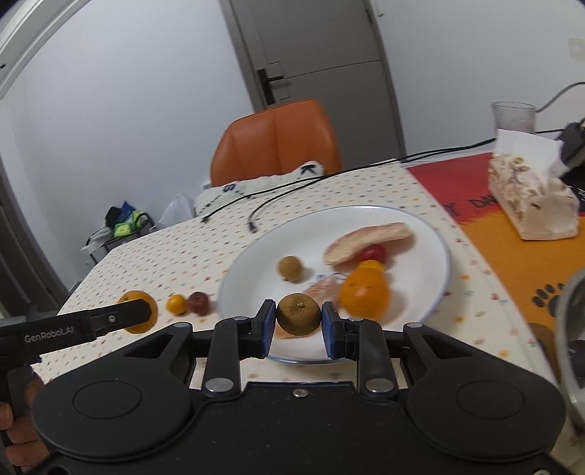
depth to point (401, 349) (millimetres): 83
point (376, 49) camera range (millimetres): 1352
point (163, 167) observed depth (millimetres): 1691
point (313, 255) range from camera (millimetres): 306
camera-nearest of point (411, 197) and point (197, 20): point (411, 197)
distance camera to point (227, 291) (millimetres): 250
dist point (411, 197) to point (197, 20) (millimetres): 1765
